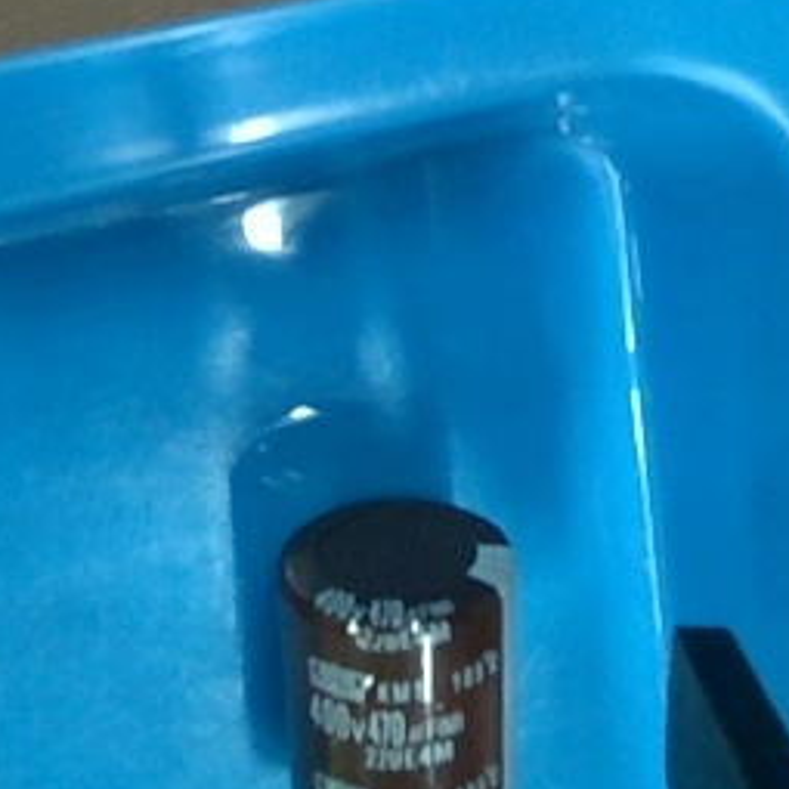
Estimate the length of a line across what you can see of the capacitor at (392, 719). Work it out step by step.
Physical span ≈ 2.6 cm
Edge pixels: (295, 719), (508, 719)
Span in the image = 508 - 295 = 213 px
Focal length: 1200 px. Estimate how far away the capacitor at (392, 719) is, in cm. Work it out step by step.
Depth = focal length · physical span / span in the image = 1200 · 2.6 / 213 = 14.6 cm
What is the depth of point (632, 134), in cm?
14.8
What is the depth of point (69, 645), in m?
0.156
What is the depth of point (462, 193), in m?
0.154
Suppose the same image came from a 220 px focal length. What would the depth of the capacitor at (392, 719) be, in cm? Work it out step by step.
Depth = focal length · physical span / span in the image = 220 · 2.6 / 213 = 2.7 cm
